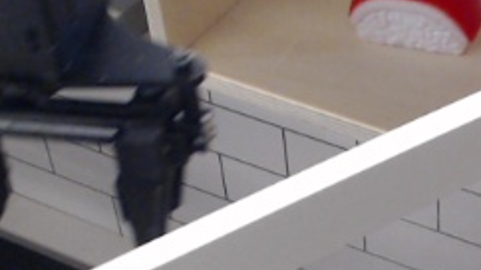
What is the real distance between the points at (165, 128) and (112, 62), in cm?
2.4
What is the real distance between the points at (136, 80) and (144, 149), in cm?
2.1
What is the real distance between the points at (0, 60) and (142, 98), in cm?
4.0
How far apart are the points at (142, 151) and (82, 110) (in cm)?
2.6
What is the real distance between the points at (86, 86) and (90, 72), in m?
0.005
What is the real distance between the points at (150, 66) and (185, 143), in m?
0.026
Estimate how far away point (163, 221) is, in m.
0.380
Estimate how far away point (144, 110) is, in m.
0.356
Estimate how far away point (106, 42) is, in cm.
35.8
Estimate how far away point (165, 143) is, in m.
0.362
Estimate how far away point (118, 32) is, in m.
0.362
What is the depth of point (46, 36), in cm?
33.4
